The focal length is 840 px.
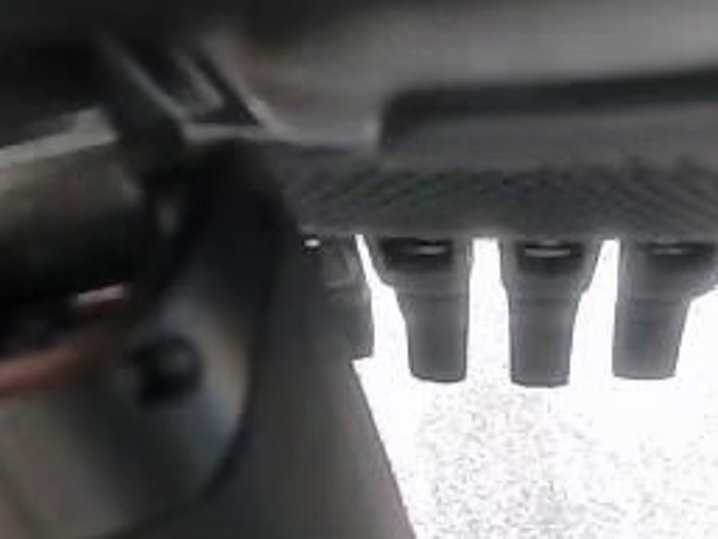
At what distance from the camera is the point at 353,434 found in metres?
0.067

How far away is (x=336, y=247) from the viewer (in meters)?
0.102

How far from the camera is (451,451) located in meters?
0.572

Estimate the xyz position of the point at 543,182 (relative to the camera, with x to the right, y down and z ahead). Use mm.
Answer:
(16, -7, 72)

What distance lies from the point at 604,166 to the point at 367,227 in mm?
24

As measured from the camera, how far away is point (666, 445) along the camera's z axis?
1.809 feet

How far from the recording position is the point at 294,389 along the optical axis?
63mm

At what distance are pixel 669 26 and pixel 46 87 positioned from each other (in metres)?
0.039

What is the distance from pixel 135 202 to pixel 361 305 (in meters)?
0.073

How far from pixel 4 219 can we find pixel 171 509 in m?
0.021

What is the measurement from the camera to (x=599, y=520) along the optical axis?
1.778 ft

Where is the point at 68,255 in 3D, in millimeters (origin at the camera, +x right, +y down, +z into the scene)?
(-18, 0, 58)

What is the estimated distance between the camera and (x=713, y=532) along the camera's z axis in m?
0.528

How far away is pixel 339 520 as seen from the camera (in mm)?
64

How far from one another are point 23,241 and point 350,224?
0.099ft

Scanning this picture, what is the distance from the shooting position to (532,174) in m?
0.070

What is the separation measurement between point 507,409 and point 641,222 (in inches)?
20.11

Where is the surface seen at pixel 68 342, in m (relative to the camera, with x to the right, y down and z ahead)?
(-0.018, 0.005, 0.055)
